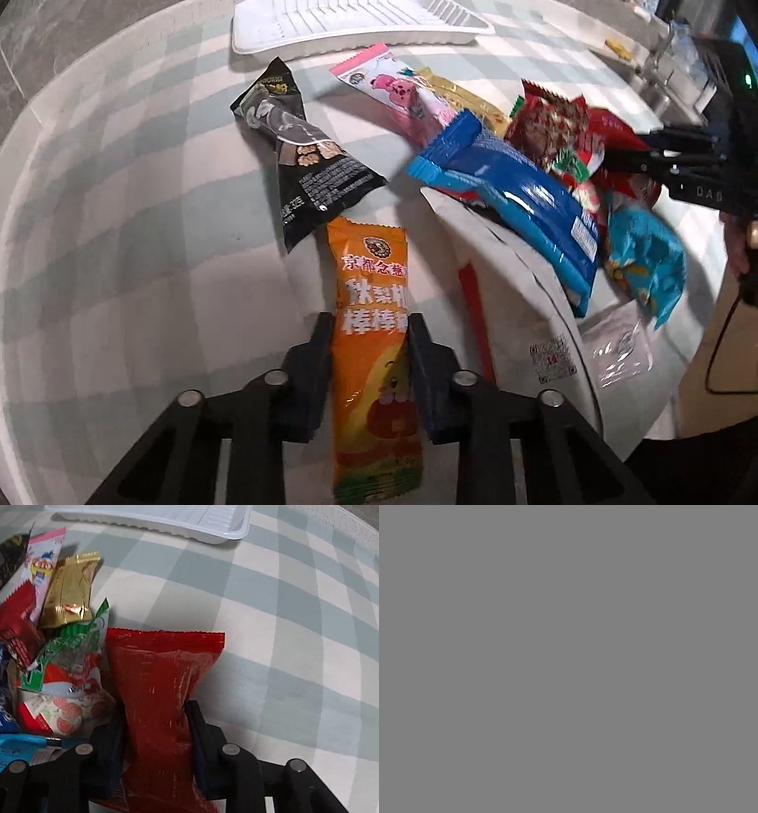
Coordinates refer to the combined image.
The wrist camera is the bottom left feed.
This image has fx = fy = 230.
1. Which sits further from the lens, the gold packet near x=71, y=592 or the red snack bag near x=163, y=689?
The gold packet.
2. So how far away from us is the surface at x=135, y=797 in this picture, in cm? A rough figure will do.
8 centimetres.
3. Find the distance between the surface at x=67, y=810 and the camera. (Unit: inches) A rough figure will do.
2 inches.
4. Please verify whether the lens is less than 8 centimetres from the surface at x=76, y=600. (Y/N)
N.
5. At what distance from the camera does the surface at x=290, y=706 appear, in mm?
158 millimetres.
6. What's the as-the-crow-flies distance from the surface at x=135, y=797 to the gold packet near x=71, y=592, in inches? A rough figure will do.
6 inches.
